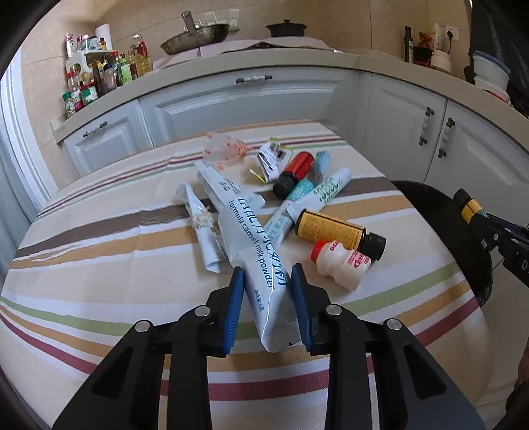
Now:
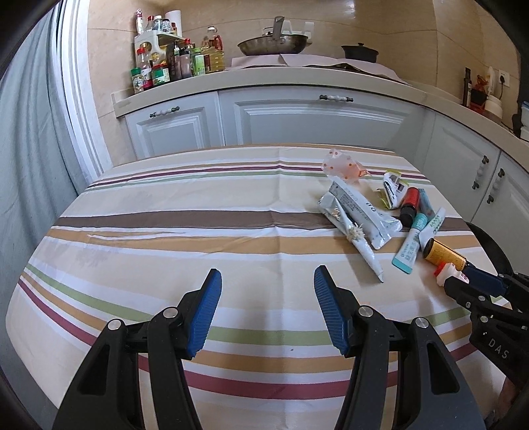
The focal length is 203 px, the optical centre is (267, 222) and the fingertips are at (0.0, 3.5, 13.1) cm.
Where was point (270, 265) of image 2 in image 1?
[126, 263]
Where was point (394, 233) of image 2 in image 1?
[258, 211]
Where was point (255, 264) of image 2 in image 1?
[117, 263]
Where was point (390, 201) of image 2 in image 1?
[265, 173]
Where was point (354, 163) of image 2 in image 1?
[234, 142]
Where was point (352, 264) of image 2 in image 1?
[195, 254]
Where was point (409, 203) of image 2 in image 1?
[287, 171]
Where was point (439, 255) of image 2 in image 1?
[314, 230]
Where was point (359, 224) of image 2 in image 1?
[216, 208]
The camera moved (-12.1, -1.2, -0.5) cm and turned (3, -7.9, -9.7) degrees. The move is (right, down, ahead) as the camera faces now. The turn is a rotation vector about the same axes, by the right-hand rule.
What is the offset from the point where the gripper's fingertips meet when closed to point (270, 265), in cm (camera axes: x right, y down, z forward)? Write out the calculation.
Same point in image 1: (126, 263)
Lens distortion: too large to triangulate
Estimated depth: about 17.8 cm
Right of the camera = (x - centre x) * depth / focal length = (270 - 267) * 17.8 / 203 = 0.3 cm
Down from the camera = (y - centre y) * depth / focal length = (265 - 222) * 17.8 / 203 = 3.8 cm
Offset = (right, down, depth) - fingertips = (0.3, 3.8, 17.8) - (0.0, 3.5, 13.1) = (0.3, 0.3, 4.7) cm
Between the fingers? no
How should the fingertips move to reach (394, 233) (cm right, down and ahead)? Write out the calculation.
Same point in image 1: (258, 211)
Lens distortion: too large to triangulate
Estimated depth: about 18.3 cm
Right of the camera: about 13.5 cm
Down from the camera: about 1.2 cm
Offset = (right, down, depth) - fingertips = (13.5, 1.2, 18.3) - (0.0, 3.5, 13.1) = (13.5, -2.3, 5.2) cm
Between the fingers? no
